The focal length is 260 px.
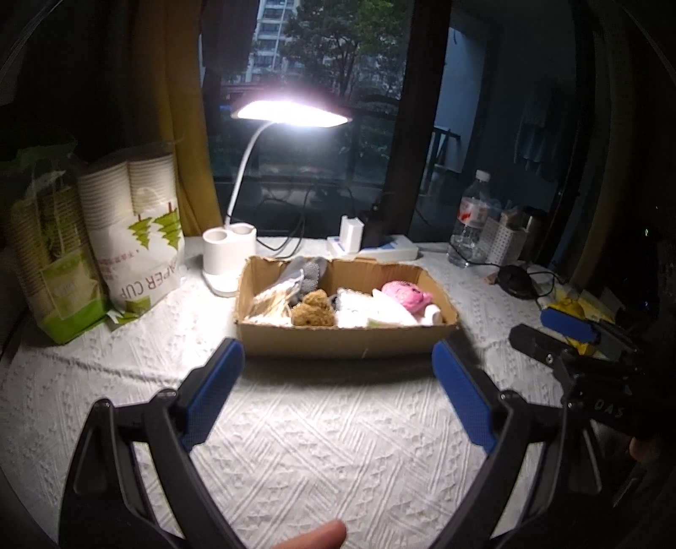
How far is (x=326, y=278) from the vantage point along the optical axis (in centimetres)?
37.3

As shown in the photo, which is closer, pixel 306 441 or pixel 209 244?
pixel 306 441

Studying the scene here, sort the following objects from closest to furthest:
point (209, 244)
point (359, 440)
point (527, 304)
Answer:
point (359, 440) → point (209, 244) → point (527, 304)

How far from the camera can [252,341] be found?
0.258m

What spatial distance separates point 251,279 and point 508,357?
1.337ft

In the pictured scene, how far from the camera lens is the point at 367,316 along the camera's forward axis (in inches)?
11.78

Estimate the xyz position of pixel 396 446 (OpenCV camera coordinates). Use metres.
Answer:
(0.061, 0.174, 0.211)

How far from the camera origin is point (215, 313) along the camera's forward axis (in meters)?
0.330

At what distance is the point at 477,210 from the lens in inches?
18.72

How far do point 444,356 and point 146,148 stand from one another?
374 mm

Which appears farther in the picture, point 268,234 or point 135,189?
point 268,234

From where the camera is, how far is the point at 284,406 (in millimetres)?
237

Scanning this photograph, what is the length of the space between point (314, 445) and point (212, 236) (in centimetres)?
33.3

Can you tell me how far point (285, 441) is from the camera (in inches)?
7.98

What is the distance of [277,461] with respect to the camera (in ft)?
0.605

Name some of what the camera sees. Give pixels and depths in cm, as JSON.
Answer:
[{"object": "grey dotted sock", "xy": [306, 272], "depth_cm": 33.8}, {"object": "brown fuzzy toy", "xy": [313, 308], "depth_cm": 28.4}, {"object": "shallow cardboard box", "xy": [347, 340], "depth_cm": 27.0}, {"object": "lit white desk lamp", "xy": [292, 111], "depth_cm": 22.7}, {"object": "white textured cloth", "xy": [330, 439], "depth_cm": 21.2}]

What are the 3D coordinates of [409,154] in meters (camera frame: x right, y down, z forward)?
(0.174, -0.279, 0.550)

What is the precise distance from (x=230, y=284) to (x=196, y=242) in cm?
17.4
